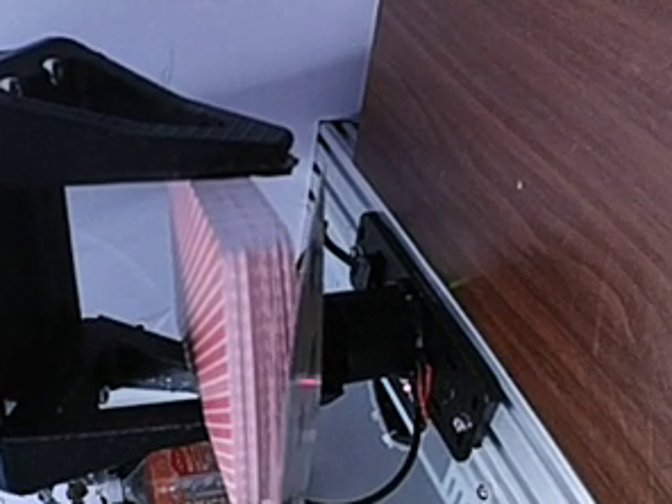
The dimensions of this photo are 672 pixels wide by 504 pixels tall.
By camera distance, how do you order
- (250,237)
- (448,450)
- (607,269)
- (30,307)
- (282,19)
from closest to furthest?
1. (250,237)
2. (30,307)
3. (607,269)
4. (448,450)
5. (282,19)

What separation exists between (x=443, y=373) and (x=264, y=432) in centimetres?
36.2

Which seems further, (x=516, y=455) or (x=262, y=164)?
(x=516, y=455)

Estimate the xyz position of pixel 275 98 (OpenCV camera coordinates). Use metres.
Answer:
(-0.050, -0.129, 0.639)

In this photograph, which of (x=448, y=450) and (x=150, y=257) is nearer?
(x=448, y=450)

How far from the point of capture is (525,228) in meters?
0.41

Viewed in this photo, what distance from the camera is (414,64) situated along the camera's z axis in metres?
0.51

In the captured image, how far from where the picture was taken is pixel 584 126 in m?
0.36

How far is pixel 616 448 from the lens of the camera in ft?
1.17

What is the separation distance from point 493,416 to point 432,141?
180 mm

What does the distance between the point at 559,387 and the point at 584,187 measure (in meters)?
0.11

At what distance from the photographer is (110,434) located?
0.18 m

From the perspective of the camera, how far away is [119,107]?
183 millimetres

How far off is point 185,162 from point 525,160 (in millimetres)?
286

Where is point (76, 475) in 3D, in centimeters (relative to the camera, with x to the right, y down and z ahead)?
(-6.5, 5.8, 18.4)

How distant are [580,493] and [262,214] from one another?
0.31 meters

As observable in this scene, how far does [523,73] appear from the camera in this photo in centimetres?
39.9

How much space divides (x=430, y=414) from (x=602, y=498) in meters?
0.17

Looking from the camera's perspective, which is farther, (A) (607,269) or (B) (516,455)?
(B) (516,455)

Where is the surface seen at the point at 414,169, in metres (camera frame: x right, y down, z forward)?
(0.054, -0.057, 0.527)

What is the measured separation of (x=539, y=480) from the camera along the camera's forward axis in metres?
0.42

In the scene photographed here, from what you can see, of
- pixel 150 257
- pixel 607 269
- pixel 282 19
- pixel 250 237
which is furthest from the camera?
pixel 150 257

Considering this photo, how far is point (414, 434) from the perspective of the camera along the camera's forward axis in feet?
1.72
